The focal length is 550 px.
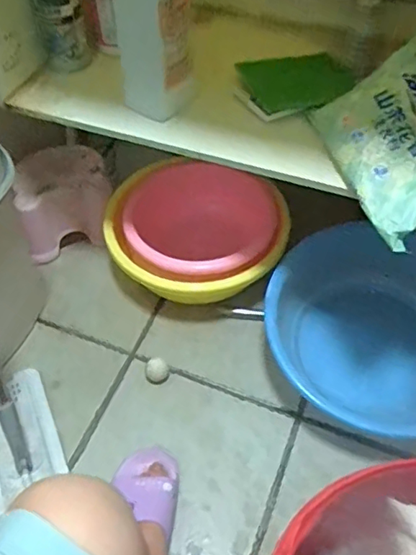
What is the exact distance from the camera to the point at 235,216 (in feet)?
4.015

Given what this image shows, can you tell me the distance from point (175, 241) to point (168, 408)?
1.321ft

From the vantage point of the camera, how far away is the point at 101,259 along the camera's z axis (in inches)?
42.97

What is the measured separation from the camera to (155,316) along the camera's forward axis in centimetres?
101.5

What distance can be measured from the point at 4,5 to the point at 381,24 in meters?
0.532

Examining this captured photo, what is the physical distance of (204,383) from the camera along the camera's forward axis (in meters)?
0.932

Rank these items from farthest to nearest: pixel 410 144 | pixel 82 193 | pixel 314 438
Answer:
pixel 82 193
pixel 314 438
pixel 410 144

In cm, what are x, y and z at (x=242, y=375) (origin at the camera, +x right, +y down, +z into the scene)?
(5.8, 16.9, 94.4)

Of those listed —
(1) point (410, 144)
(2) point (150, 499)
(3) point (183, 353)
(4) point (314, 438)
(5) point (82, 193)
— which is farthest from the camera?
(5) point (82, 193)

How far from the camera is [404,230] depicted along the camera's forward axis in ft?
2.057

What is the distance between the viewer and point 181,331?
1.001 metres

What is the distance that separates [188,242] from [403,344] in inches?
19.40

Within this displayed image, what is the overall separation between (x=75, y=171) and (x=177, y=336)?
0.375 m

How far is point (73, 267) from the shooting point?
1086 millimetres

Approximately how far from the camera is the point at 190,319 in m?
1.013

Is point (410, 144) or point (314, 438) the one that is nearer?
point (410, 144)

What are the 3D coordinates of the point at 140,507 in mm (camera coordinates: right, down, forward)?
(-91, 310, 737)

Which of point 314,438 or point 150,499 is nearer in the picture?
point 150,499

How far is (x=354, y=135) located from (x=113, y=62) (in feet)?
1.305

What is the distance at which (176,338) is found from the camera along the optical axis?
989mm

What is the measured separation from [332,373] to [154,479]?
0.331 meters

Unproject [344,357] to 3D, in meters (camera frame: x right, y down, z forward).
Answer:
(0.229, 0.135, 0.932)

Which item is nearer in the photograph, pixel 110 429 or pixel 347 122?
pixel 347 122
